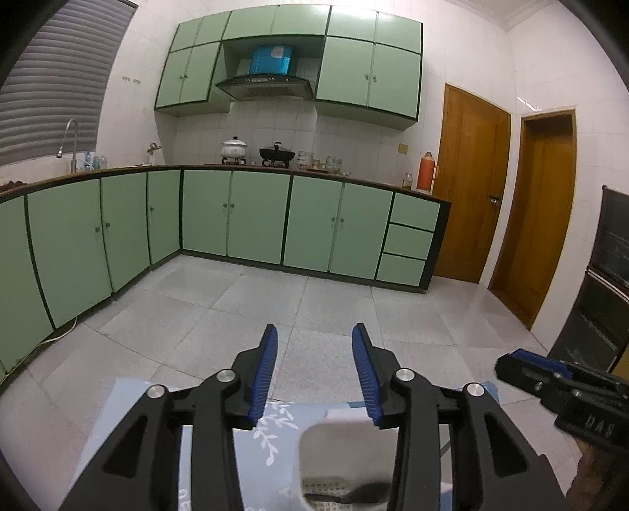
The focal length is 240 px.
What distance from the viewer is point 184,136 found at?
2022mm

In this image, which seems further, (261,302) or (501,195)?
(501,195)

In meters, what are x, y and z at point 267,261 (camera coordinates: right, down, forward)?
(-0.374, -0.047, 1.872)

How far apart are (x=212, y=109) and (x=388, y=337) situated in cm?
242.1

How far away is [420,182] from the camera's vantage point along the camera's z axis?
5.527ft

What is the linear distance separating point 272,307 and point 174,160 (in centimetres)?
203.5

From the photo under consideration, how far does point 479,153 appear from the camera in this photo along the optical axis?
1814 millimetres

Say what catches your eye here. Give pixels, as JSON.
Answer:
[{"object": "blurred dark spoon bowl", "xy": [368, 492]}]

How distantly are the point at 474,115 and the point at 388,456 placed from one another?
2.759 metres

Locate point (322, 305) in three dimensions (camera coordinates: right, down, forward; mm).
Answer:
(49, 238, 1499)

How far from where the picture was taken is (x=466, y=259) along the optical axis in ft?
7.338

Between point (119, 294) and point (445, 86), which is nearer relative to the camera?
point (119, 294)

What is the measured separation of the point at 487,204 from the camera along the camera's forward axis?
199.6cm

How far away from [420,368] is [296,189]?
1.379m

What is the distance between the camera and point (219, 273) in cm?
170.4

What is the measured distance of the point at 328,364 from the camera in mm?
1026

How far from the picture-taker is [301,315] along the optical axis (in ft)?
4.481

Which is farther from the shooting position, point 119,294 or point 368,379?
point 119,294
